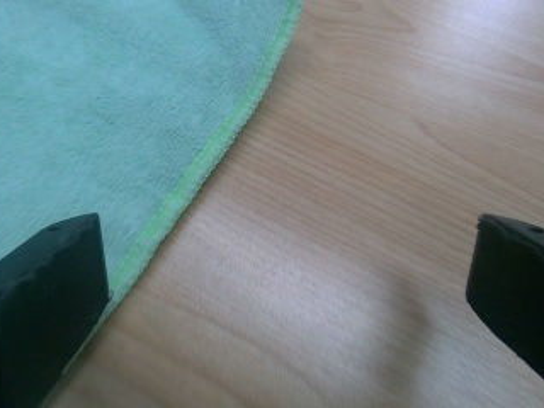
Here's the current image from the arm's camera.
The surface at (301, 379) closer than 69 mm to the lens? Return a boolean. False
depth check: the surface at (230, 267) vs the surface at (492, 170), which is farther The surface at (492, 170) is further.
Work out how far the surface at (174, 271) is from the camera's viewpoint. It's about 109 mm away.
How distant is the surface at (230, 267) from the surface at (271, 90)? Looks like 68 mm.
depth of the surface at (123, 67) It's 135 mm away.
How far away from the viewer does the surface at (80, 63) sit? 136 mm or so.
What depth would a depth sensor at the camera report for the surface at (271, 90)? Its depth is about 138 mm.
